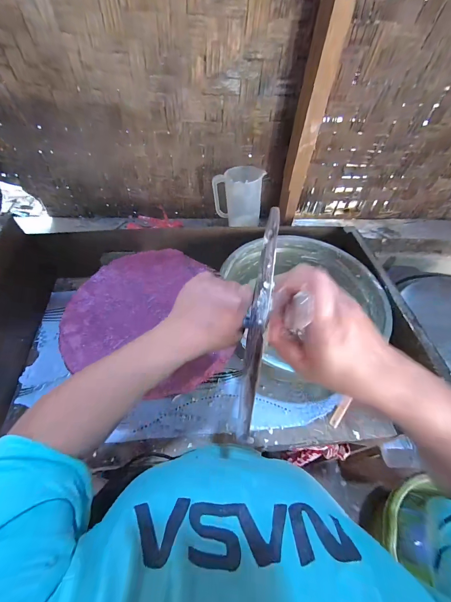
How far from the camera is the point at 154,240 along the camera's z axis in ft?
2.647

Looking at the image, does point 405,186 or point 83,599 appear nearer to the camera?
point 83,599

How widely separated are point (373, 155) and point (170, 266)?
2.319ft

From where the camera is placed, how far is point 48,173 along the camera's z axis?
0.769 metres

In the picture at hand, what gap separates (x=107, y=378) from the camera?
0.889 feet

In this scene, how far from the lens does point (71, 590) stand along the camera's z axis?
17.5cm

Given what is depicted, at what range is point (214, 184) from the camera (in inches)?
29.72

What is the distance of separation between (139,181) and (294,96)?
484 millimetres

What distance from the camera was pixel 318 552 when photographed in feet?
0.729

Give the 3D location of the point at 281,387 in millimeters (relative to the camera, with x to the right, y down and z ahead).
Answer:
(142, 219, 659)

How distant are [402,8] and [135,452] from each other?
1090 millimetres

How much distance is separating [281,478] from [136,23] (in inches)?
32.98

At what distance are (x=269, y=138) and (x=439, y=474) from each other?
77.4cm

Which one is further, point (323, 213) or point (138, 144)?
point (323, 213)

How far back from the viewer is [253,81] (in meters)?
0.606

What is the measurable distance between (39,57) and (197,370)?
2.400ft

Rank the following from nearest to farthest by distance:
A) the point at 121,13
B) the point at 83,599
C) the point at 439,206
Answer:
the point at 83,599
the point at 121,13
the point at 439,206

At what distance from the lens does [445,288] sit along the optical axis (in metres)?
0.772

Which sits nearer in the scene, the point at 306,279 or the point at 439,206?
the point at 306,279

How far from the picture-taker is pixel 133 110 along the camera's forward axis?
0.643 m

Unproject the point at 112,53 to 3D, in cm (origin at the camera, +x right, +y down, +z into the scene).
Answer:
(-24.0, -52.7, 55.1)

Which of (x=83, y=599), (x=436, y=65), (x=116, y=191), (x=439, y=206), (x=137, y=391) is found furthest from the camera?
(x=439, y=206)

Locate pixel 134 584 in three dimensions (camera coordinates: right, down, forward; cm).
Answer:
(-6.5, 20.3, 18.5)
